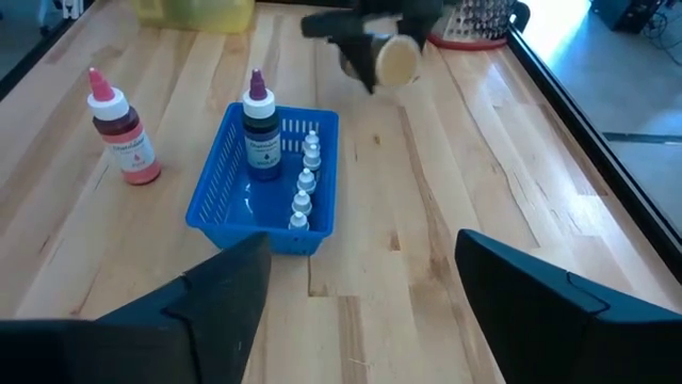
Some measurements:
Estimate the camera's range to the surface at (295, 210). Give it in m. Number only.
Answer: 0.300
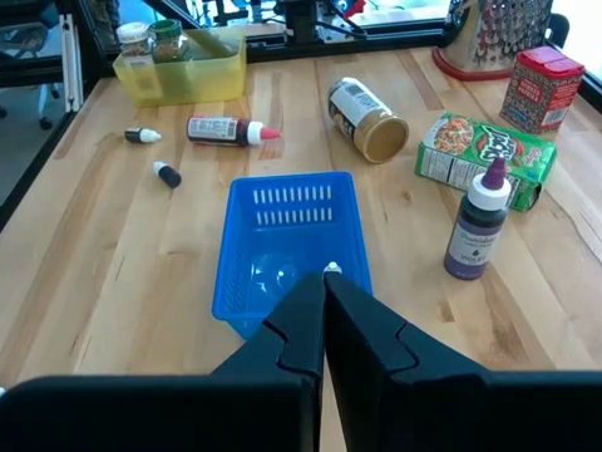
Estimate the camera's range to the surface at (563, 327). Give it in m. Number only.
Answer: 0.321
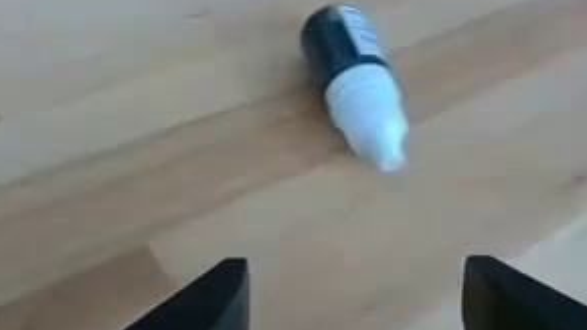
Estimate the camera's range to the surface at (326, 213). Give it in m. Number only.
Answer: 0.151
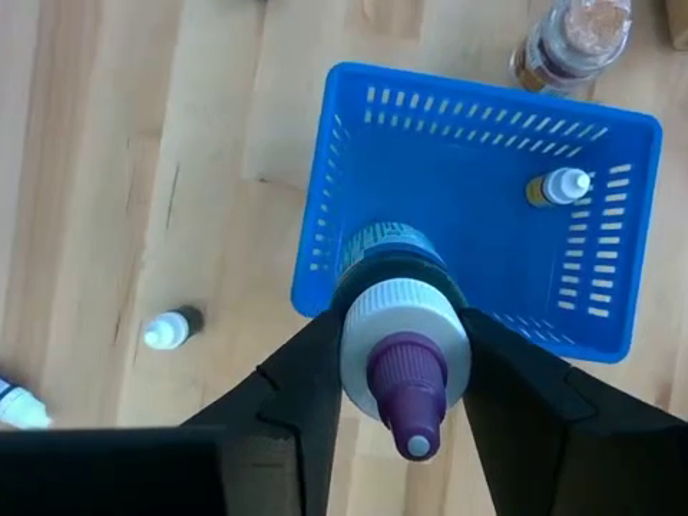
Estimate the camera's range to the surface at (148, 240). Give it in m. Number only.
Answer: 0.263
